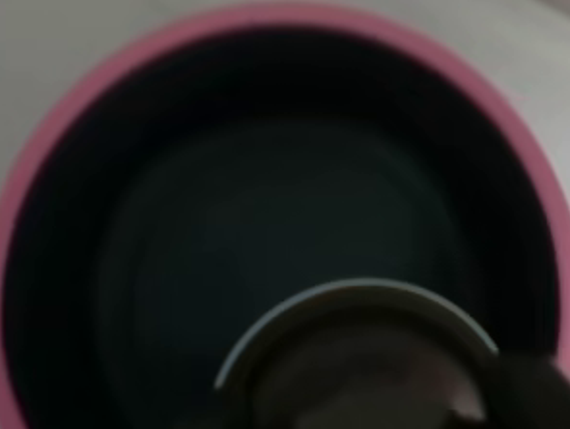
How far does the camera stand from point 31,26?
0.221 metres

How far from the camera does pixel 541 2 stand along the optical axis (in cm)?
22.0

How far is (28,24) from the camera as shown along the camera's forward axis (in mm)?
221

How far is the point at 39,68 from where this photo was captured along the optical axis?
0.220m

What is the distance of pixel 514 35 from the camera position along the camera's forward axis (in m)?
0.220

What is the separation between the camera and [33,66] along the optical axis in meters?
0.220
